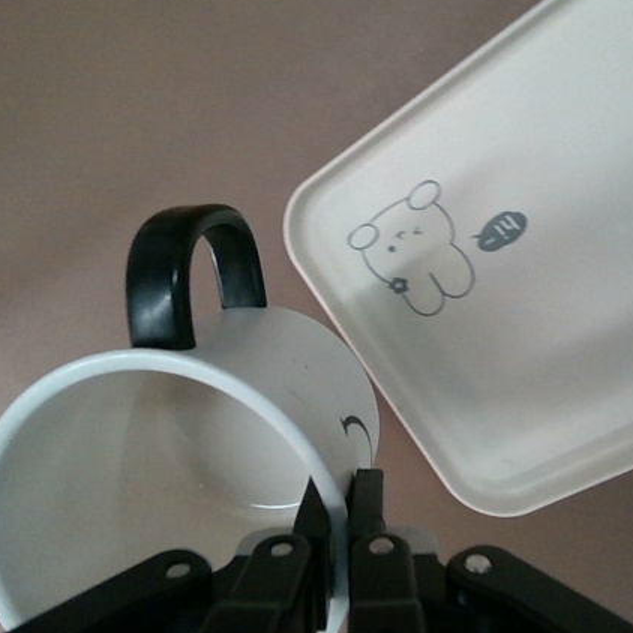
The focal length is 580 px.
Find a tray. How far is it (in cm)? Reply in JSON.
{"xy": [584, 261], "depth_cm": 29.3}
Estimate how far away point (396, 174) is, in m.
0.308
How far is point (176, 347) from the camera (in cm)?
12.8
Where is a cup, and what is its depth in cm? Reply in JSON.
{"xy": [188, 438], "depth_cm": 19.8}
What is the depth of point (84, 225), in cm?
37.2
